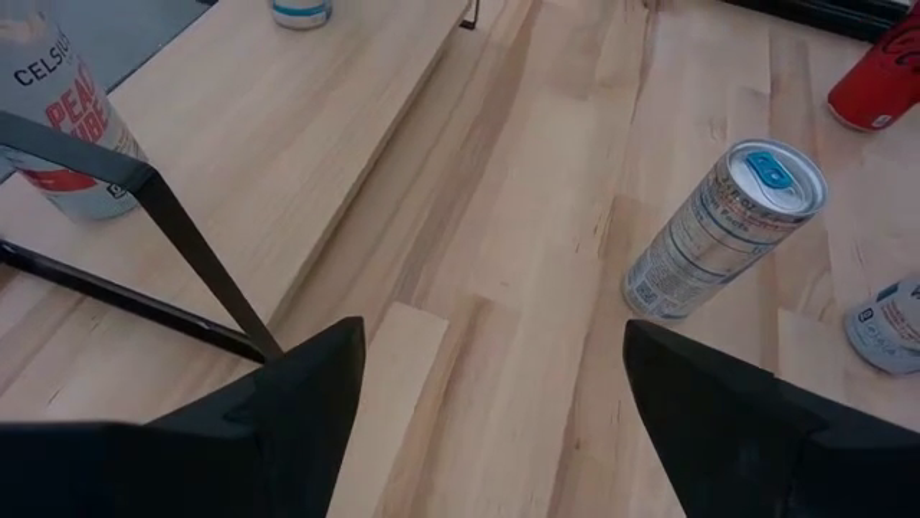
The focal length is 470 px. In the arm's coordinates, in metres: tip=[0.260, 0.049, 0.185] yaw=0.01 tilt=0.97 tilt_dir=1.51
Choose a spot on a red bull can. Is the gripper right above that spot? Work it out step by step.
Red bull can: pixel (758, 196)
Spot straight below the gripper: (447, 492)
Gap right in the picture ≈ 0.143 m
Gap up in the picture ≈ 0.114 m
Picture right, in the arm's axes = (cos(yaw), sin(yaw)) = (cos(0.01), sin(0.01)) = (1.000, 0.010)
Picture up, in the arm's axes = (-sin(yaw), cos(yaw)) = (-0.010, 1.000)
Move = gap right × picture right + gap up × picture up = 0.143 × (1.000, 0.010) + 0.114 × (-0.010, 1.000) = (0.142, 0.115) m
Goal = tip + move = (0.260, 0.049) + (0.142, 0.115) = (0.402, 0.164) m
Length of the move = √(0.142² + 0.115²) = 0.183 m
Lined up (within 0.02 m)? 0.183 ≥ 0.02, so no
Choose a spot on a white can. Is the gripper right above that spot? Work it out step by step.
White can: pixel (883, 321)
Spot straight below the gripper: (447, 492)
Gap right in the picture ≈ 0.301 m
Gap up in the picture ≈ 0.106 m
Picture right, in the arm's axes = (cos(yaw), sin(yaw)) = (cos(0.01), sin(0.01)) = (1.000, 0.010)
Picture up, in the arm's axes = (-sin(yaw), cos(yaw)) = (-0.010, 1.000)
Move = gap right × picture right + gap up × picture up = 0.301 × (1.000, 0.010) + 0.106 × (-0.010, 1.000) = (0.300, 0.109) m
Goal = tip + move = (0.260, 0.049) + (0.300, 0.109) = (0.560, 0.158) m
Length of the move = √(0.300² + 0.109²) = 0.319 m
Lined up (within 0.02 m)? 0.319 ≥ 0.02, so no
